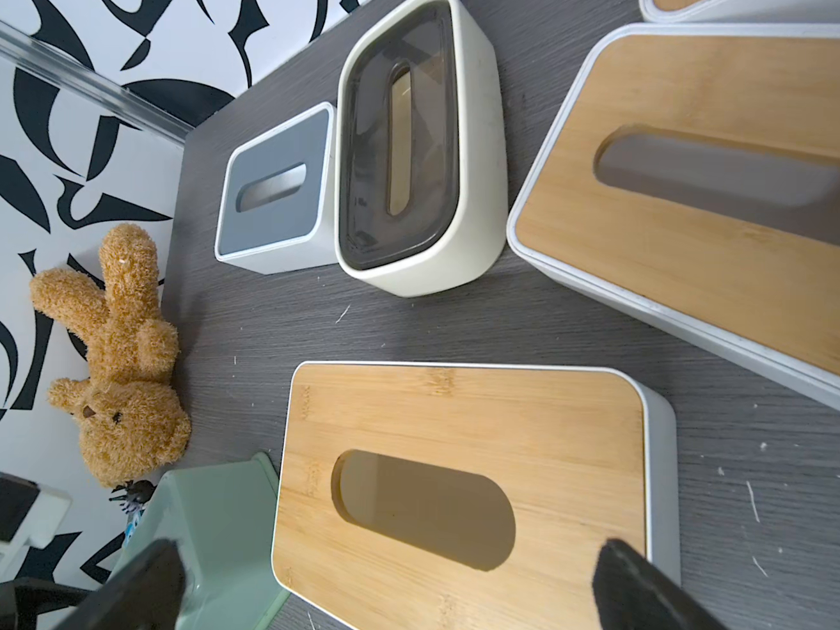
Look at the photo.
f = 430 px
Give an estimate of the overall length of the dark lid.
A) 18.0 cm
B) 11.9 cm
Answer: A
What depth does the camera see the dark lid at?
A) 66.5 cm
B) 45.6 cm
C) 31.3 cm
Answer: C
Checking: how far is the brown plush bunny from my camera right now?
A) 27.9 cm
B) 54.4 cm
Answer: B
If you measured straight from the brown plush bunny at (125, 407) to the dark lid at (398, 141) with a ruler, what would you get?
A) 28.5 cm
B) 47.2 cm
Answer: B
